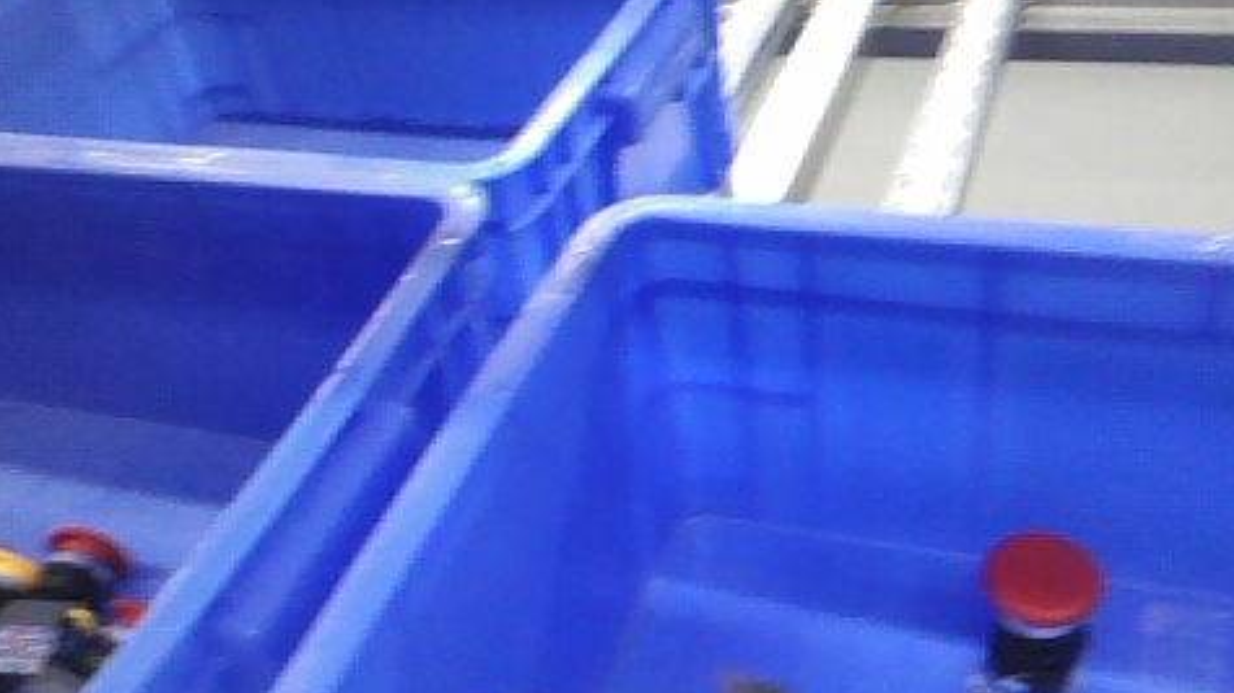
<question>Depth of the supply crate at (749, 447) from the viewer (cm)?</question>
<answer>I'd estimate 53 centimetres.</answer>
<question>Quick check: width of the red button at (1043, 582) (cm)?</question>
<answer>I'd put it at 4 centimetres.</answer>
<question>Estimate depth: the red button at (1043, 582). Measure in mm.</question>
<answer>Estimated at 429 millimetres.</answer>
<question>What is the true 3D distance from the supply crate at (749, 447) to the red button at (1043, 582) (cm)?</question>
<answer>roughly 14 centimetres</answer>
